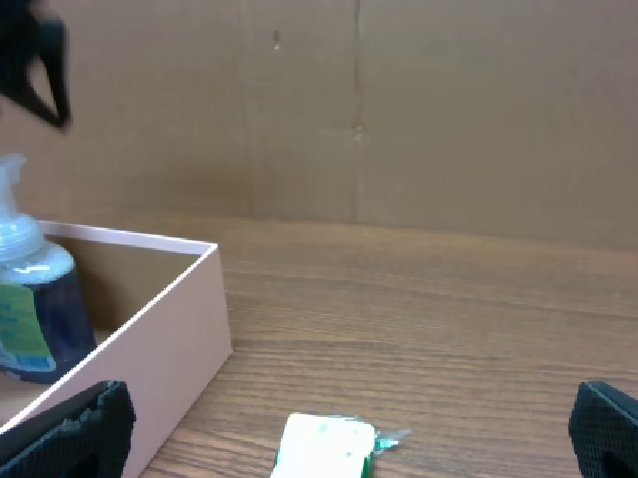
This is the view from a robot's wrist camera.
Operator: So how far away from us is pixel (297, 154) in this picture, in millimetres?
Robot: 621 millimetres
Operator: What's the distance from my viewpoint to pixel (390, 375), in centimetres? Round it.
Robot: 37 centimetres
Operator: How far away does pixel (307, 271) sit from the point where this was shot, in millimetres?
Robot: 530 millimetres
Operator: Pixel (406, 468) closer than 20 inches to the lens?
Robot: Yep
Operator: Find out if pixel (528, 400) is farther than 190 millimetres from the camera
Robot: Yep
